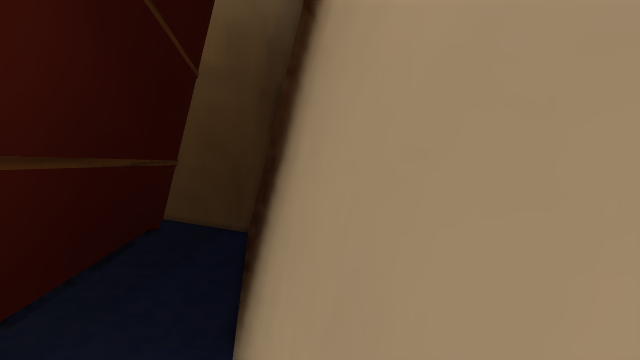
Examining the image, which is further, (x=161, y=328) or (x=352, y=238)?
(x=161, y=328)

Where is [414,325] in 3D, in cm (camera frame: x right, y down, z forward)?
(2.7, 4.2, 6.7)

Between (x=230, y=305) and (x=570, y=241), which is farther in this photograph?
(x=230, y=305)

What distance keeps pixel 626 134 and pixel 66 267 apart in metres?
0.93

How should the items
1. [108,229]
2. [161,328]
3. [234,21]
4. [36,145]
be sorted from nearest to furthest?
[36,145] → [161,328] → [108,229] → [234,21]

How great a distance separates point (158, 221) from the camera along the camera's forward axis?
1177 millimetres

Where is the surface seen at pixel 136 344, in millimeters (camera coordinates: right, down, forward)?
(-426, 382, 540)

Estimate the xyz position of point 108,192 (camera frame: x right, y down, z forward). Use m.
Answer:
(-0.637, 0.038, 0.701)

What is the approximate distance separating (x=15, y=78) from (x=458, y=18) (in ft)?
2.06

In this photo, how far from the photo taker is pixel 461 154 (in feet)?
0.21

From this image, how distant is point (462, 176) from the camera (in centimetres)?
6.3

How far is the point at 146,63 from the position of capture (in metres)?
0.74

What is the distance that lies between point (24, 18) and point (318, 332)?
62.9 centimetres

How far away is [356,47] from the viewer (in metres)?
0.18

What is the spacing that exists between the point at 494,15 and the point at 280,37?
69.30 inches

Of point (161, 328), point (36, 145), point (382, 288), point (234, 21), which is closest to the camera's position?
point (382, 288)

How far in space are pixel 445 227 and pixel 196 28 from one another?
1.37 m

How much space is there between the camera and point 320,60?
33.4 cm

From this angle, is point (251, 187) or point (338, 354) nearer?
point (338, 354)

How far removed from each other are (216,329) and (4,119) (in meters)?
0.62

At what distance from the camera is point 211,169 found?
1492mm

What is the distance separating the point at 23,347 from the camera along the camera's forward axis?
0.47 m

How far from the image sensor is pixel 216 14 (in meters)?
1.44
